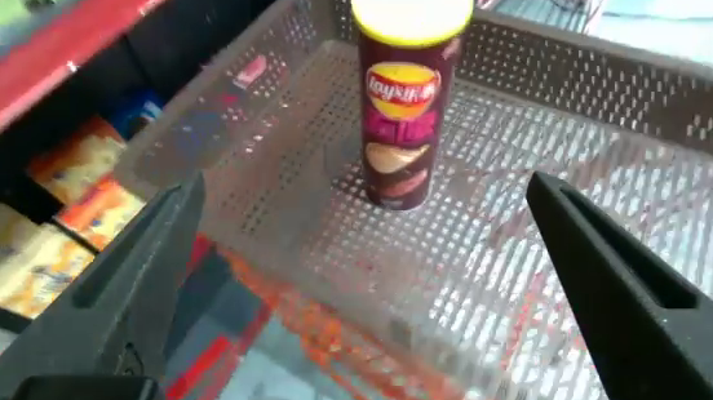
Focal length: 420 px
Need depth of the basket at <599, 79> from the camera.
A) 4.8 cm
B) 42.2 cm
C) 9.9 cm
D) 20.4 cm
B) 42.2 cm

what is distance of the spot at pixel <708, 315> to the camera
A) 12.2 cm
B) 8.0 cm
B) 8.0 cm

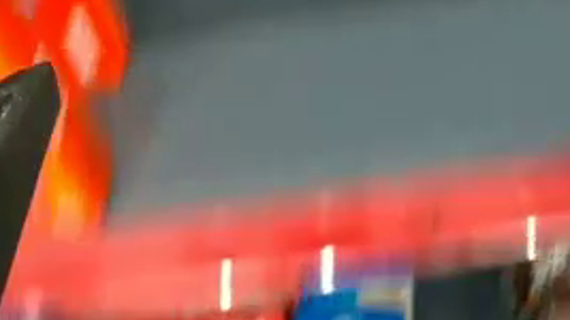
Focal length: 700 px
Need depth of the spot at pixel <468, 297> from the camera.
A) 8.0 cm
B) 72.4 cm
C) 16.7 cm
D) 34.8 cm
B) 72.4 cm

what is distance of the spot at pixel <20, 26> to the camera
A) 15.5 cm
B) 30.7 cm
B) 30.7 cm

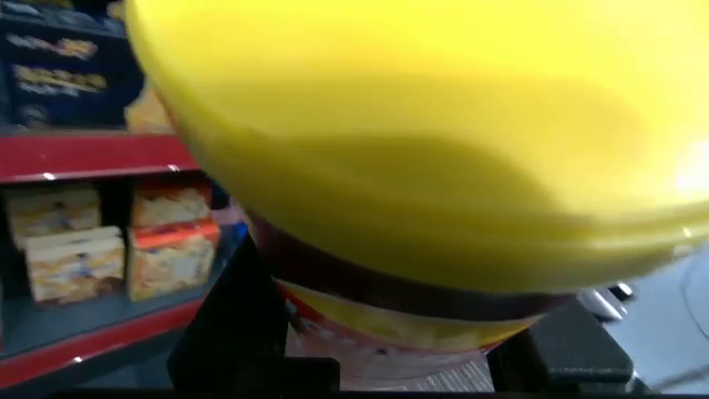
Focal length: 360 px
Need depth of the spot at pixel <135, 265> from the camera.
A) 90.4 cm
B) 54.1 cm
B) 54.1 cm

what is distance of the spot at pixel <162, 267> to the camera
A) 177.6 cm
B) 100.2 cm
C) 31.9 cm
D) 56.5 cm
D) 56.5 cm

